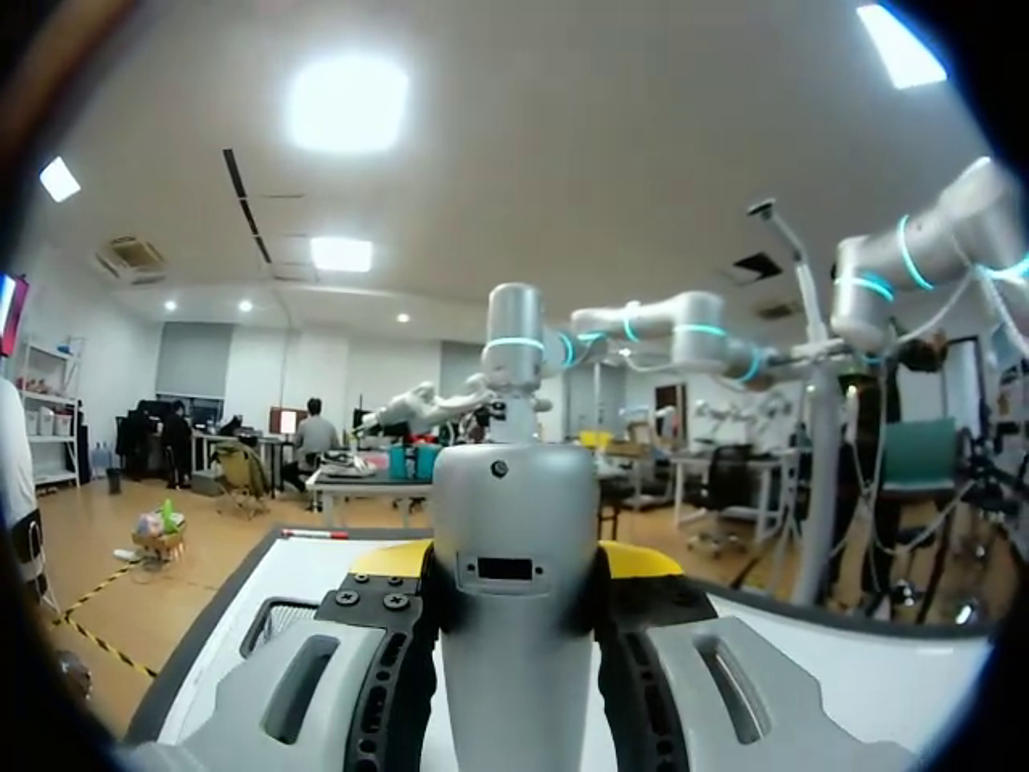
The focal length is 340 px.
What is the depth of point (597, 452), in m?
4.750
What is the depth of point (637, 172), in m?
1.768
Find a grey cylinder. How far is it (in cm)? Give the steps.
Pixel: (512, 354)
Edges: (487, 334), (541, 337)
Apparent span = √((541 - 487)² + (337 - 334)²) = 54 px
Physical span ≈ 9.5 cm
Depth = focal length · physical span / apparent span = 340 · 9.5 / 54 = 59.8 cm
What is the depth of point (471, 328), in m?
4.899
